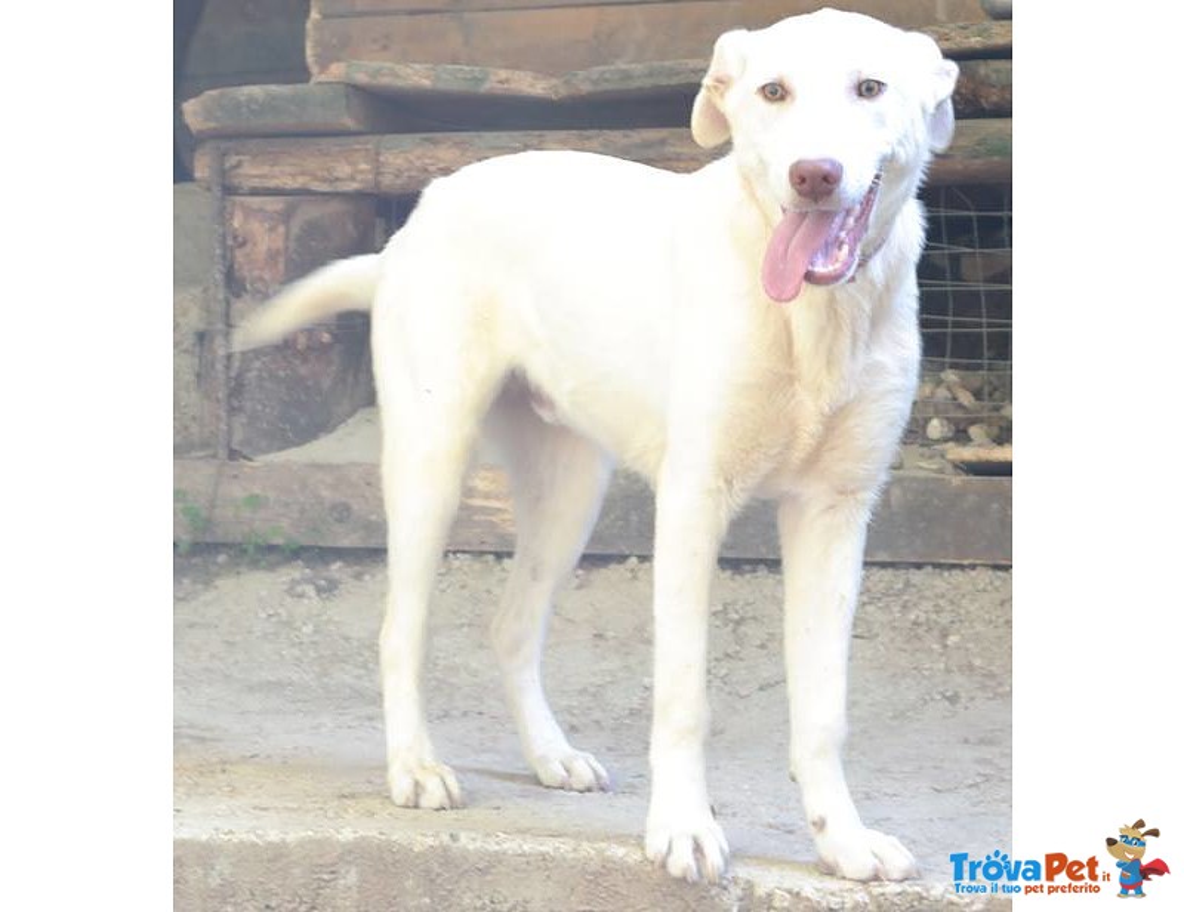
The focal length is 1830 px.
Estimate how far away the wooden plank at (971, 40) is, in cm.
527.7
